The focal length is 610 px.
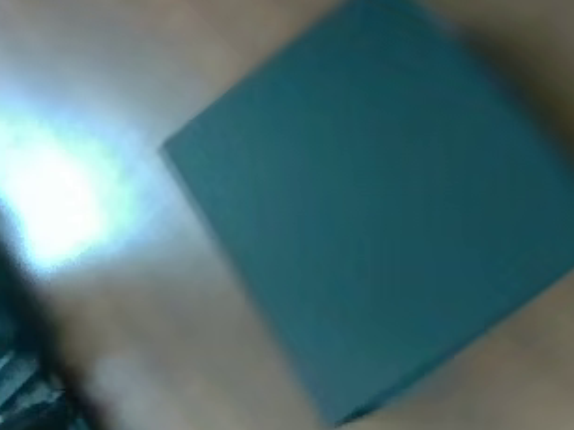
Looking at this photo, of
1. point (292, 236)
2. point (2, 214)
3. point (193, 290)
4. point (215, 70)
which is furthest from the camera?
point (2, 214)

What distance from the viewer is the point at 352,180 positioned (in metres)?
0.337

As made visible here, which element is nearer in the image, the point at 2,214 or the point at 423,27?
the point at 423,27

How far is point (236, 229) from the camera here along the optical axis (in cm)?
36.0

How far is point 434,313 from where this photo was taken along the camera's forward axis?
1.000ft

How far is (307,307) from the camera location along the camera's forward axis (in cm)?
33.3

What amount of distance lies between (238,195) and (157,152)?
0.529ft

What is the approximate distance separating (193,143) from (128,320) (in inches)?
6.65

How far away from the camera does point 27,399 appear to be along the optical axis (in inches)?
18.79

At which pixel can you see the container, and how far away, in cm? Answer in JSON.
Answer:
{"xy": [384, 189], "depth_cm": 32.9}

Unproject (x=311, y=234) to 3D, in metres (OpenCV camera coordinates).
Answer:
(0.015, 0.011, 0.340)

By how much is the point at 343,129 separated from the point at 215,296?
0.173 meters

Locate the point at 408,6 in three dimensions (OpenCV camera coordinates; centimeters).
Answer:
(7.1, -12.2, 34.7)

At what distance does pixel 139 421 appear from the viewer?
0.457 meters

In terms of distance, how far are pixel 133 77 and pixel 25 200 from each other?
0.141 metres

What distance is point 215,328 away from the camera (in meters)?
0.448

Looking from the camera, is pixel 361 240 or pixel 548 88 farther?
pixel 548 88

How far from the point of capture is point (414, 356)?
304 mm
